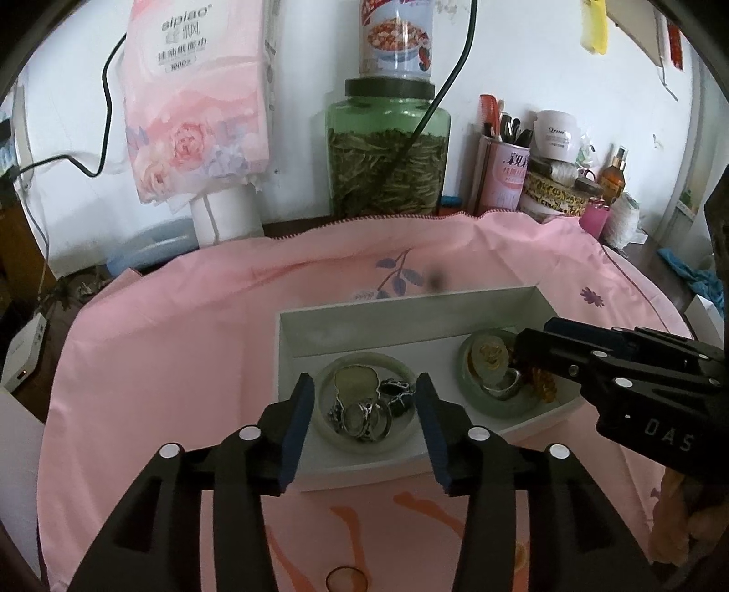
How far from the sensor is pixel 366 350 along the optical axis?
19.1 centimetres

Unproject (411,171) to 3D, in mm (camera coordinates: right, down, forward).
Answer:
(42, -125, 232)

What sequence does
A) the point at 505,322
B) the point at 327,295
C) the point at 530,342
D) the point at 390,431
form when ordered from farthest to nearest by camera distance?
the point at 327,295 > the point at 505,322 > the point at 390,431 > the point at 530,342

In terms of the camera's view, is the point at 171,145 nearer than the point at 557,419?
No

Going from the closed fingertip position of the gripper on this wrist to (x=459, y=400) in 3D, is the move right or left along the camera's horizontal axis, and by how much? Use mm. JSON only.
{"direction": "right", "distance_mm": 61}

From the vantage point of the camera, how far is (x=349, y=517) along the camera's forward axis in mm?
118

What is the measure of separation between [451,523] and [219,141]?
29.7cm

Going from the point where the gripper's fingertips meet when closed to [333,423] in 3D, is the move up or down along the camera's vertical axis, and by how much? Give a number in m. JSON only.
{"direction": "down", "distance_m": 0.030}

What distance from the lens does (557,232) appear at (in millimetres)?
290

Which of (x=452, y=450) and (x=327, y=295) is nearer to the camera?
(x=452, y=450)

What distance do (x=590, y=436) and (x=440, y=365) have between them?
133 millimetres

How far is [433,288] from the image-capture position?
0.804ft

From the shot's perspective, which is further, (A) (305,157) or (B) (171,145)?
(A) (305,157)

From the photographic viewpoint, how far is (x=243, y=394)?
16.5 cm

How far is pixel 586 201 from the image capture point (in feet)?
0.87

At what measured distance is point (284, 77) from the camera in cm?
21.0

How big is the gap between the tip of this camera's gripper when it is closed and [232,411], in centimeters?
9.3

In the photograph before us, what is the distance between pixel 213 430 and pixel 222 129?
215mm

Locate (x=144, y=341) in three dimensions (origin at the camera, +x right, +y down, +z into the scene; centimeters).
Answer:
(-19.2, 2.8, 18.7)

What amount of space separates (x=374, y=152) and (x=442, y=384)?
0.645ft

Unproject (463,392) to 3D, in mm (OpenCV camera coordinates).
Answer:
(64, 54, 168)

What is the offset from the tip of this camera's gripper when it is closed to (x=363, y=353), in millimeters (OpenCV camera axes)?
(-1, -6, 53)

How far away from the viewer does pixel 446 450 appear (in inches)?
2.76

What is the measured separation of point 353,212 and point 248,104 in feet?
0.47

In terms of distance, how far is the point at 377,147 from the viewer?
0.21m

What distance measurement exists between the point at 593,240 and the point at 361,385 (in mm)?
378

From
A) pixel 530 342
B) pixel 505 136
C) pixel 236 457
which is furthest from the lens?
pixel 505 136
